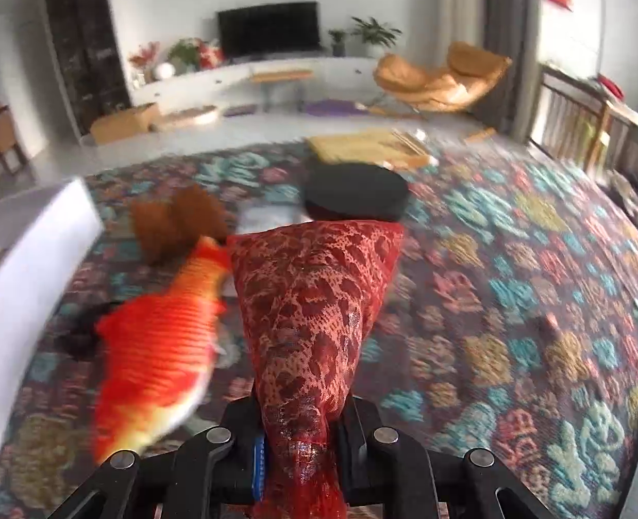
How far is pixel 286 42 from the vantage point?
2.273m

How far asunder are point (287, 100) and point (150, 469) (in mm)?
2846

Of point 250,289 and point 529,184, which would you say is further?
point 529,184

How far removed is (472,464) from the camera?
0.201ft

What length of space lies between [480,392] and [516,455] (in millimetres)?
66

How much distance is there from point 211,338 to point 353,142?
42.5cm

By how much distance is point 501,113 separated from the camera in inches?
80.02

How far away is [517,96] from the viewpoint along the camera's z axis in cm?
189.3

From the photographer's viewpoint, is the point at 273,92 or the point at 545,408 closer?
the point at 545,408

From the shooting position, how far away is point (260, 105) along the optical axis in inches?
98.78

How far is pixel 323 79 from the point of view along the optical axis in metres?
2.395

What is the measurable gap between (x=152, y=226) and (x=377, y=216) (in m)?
0.255

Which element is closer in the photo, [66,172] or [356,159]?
[356,159]

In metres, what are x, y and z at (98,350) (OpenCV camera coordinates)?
(-0.225, 0.088, 0.259)

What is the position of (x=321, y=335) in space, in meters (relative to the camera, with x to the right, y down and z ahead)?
(0.001, 0.023, 0.097)

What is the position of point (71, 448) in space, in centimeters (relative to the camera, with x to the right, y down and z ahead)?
(-21.8, 16.2, 18.0)

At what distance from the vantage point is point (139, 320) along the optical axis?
22.7cm

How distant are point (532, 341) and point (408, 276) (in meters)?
0.151

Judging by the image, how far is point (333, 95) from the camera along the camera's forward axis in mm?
2485

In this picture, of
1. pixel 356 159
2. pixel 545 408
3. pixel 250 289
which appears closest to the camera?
pixel 250 289

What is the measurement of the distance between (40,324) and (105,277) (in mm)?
106

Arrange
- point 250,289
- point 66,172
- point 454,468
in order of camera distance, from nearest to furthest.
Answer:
point 454,468
point 250,289
point 66,172

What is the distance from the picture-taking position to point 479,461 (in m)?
0.061
